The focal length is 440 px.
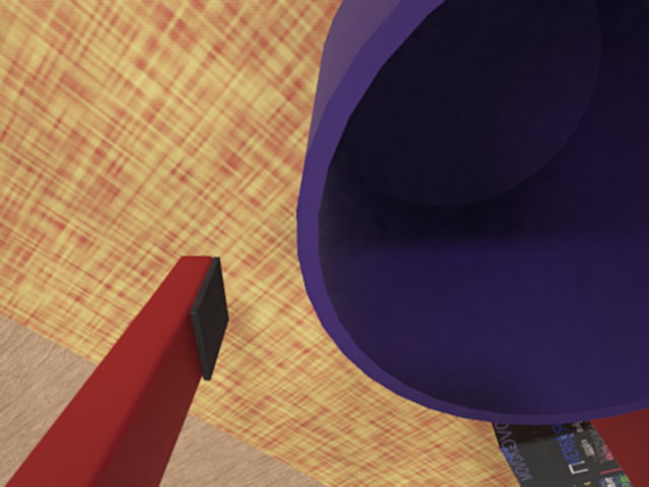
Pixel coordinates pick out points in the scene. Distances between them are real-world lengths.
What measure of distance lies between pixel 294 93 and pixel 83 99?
2.58 inches

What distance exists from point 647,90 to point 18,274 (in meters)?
0.216

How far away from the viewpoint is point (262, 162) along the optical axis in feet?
0.477

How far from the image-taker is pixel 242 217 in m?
0.157

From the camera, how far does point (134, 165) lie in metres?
0.147

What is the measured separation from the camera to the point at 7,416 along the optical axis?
163.2 cm

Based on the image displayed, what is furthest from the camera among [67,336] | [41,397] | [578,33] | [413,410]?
[41,397]

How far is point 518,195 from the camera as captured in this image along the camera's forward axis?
13.9cm

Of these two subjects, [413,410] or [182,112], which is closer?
[182,112]

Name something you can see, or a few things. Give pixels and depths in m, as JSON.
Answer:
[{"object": "mug", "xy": [485, 204], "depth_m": 0.144}]

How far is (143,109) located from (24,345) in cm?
161.7

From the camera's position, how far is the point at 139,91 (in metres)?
0.134

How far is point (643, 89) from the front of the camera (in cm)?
10.5

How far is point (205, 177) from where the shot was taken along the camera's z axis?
14.9 centimetres

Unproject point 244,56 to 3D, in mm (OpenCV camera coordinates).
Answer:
(-23, -54, 127)

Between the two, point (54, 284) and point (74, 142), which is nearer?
point (74, 142)

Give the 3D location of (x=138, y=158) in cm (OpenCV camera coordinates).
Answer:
(-6.2, -2.8, 14.6)

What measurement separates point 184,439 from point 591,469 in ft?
5.842
